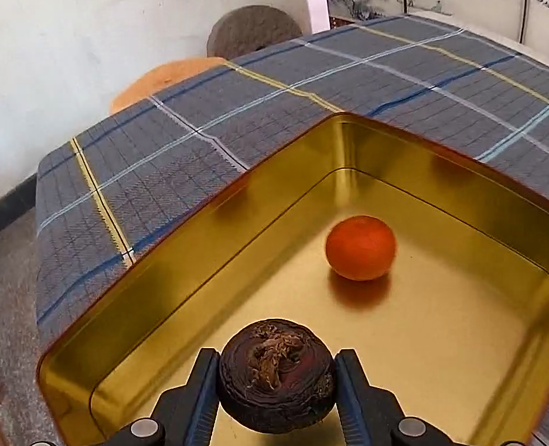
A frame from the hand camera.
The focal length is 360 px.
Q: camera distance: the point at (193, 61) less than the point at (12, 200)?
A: yes
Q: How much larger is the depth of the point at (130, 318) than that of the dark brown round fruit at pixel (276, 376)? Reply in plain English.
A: The gap is 65 mm.
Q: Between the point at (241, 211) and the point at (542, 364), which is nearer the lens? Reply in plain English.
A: The point at (542, 364), I think.
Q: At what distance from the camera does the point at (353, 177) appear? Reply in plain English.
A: The depth is 249 mm.
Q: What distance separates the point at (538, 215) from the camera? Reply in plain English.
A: Close to 159 mm.
